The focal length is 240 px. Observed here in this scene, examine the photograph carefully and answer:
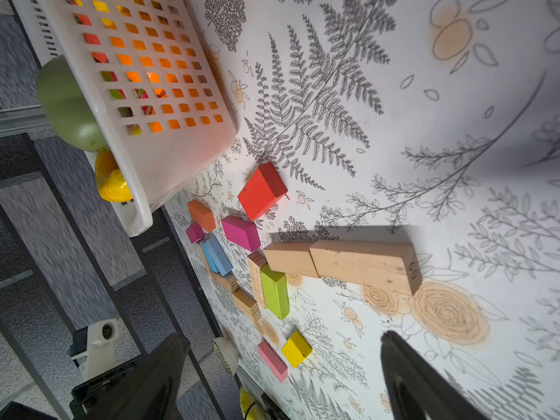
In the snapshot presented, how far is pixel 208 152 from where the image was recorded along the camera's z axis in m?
0.193

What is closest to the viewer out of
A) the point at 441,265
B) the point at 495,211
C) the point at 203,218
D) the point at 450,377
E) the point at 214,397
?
the point at 495,211

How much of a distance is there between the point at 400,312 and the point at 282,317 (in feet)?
0.513

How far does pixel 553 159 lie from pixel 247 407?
2.622 ft

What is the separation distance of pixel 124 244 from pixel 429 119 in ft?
2.268

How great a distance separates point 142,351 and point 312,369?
20.88 inches

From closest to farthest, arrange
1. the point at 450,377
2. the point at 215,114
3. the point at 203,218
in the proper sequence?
the point at 450,377, the point at 215,114, the point at 203,218

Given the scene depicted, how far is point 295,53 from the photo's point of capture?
0.146m

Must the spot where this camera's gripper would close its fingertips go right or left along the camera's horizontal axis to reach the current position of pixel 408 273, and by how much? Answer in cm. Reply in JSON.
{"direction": "right", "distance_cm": 7.1}

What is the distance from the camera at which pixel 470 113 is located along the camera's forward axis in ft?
0.317

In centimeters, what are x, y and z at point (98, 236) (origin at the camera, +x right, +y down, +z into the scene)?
(-44.3, 5.9, 57.1)

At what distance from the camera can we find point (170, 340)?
0.088 m

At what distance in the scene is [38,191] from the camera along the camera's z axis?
0.515 metres

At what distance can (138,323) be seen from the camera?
2.012ft

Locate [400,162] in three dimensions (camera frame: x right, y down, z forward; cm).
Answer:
(6.4, -2.3, 12.5)

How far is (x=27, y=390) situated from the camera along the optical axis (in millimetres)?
493

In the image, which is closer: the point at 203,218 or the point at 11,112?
the point at 203,218

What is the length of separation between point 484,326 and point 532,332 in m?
0.018

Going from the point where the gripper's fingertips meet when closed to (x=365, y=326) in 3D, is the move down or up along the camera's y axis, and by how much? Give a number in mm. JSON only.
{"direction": "down", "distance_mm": 39}

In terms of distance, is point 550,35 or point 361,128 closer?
point 550,35

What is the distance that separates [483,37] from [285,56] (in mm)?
104

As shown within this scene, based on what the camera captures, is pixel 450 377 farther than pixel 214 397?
No

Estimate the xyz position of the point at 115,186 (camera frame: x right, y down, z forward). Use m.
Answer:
(-0.187, -0.025, 0.266)

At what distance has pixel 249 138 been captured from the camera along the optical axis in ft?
0.713

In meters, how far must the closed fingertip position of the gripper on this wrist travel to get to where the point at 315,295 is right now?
0.147

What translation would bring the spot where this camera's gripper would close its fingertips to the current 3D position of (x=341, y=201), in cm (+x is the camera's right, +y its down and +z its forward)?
(4.3, -5.7, 7.0)

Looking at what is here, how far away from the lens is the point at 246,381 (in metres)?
0.672
